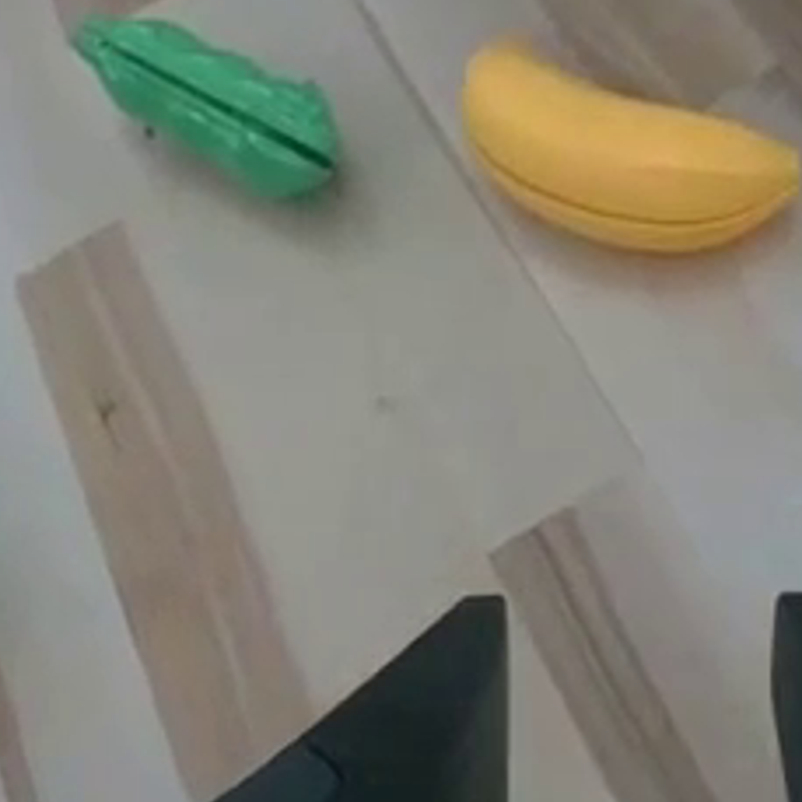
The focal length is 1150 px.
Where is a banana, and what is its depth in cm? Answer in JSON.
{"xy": [653, 176], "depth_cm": 27.1}
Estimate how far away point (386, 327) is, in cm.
30.7
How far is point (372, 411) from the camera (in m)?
0.299
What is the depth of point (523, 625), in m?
0.269
